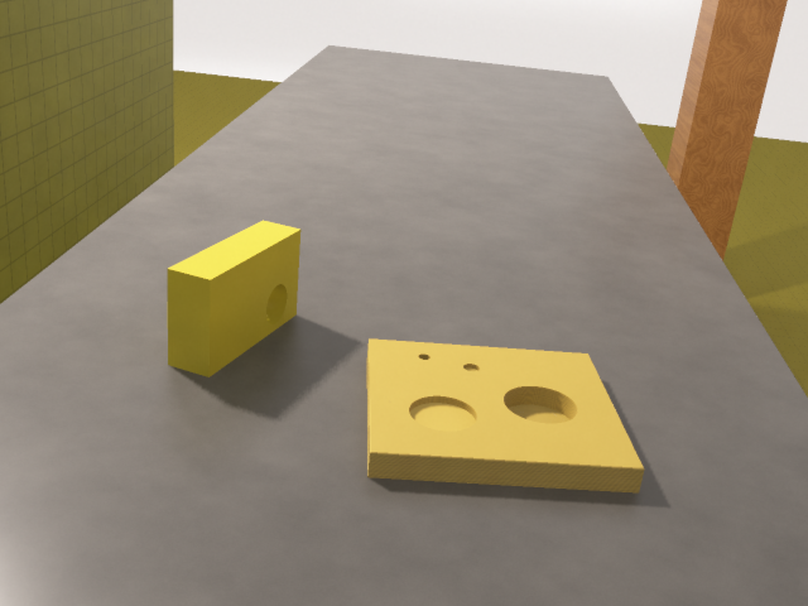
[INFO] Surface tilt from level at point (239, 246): 0 degrees
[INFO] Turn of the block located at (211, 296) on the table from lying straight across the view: 67 degrees
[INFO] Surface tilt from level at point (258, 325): 90 degrees
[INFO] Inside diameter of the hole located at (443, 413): 4.1 centimeters
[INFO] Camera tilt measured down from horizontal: 23 degrees
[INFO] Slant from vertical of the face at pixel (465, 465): 1 degree
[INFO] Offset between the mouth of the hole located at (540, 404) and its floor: 1.4 centimeters
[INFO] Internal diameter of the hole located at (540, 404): 4.6 centimeters
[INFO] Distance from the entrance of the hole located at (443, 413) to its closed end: 0.5 centimeters
